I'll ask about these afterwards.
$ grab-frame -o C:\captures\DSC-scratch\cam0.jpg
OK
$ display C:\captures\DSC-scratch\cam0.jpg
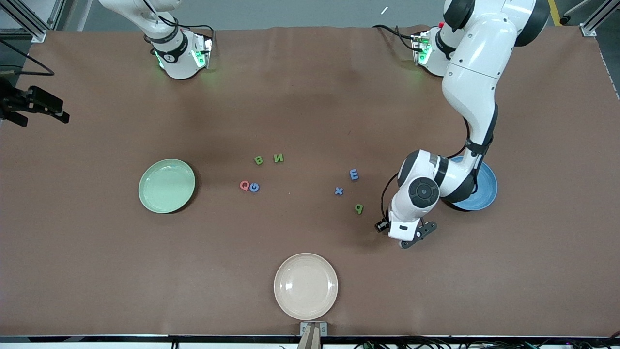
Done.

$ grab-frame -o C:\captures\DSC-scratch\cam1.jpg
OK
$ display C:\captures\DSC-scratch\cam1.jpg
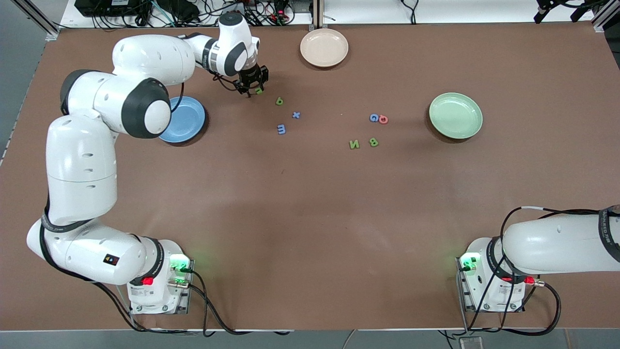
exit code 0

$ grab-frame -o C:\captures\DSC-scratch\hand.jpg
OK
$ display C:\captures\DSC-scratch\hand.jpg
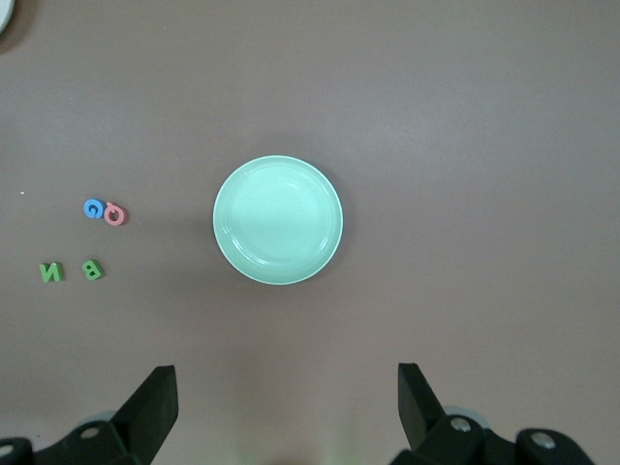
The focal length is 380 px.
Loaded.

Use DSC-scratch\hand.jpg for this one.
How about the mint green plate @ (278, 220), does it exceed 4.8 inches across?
Yes.
